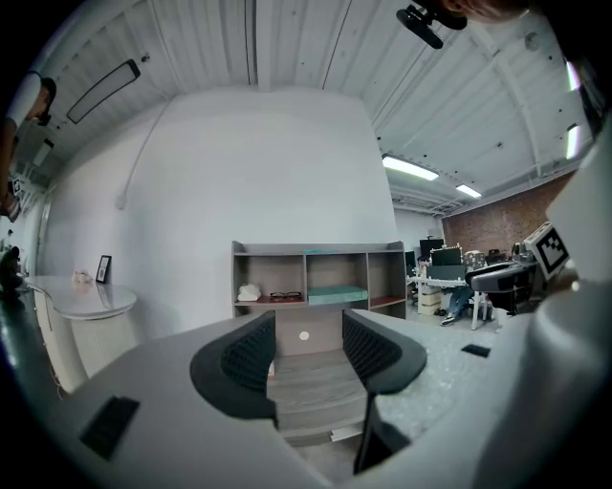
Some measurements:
Query: How far away does the point at (352, 276) sit from the point where this was shot, in centimetres?
Result: Close to 78.1 cm.
Query: Tell me the distance between the point at (428, 204) and the point at (352, 276). Report lengths in centimetres.
Result: The distance is about 475.9 cm.
Query: Tell me how far into the scene the point at (343, 181) sits, measured from the camera. Report lengths in centimetres.
Result: 85.9 cm.
Query: depth of the point at (409, 223)
Report lengths in centimetres.
Result: 377.5 cm or so.
Query: At what distance from the camera does the point at (428, 204) appear, in centimetres?
Result: I'd say 366.4 cm.
Query: Please tell me the depth of the point at (428, 169) as seen from the camera. Report lengths in centimetres.
Result: Approximately 163.4 cm.
Query: how far between the point at (343, 181) and the point at (428, 169)
Report lengths in centimetres.
Result: Straight line: 188.7 cm.
Query: How far is the point at (396, 289) away from the point at (409, 223), in centimetres?
Result: Around 402.7 cm, point to point.
